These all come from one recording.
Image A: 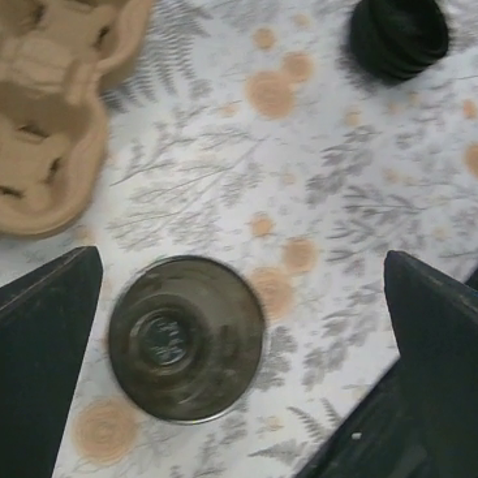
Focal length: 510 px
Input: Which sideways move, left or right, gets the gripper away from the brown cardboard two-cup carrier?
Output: Right.
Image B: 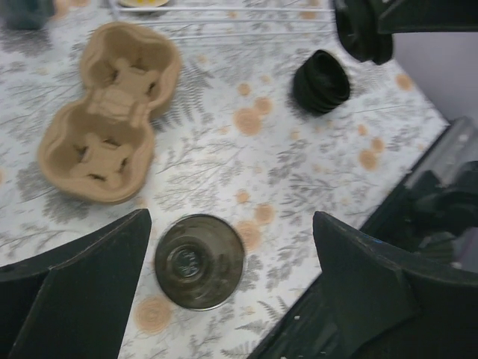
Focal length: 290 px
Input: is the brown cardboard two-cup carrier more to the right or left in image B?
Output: Left.
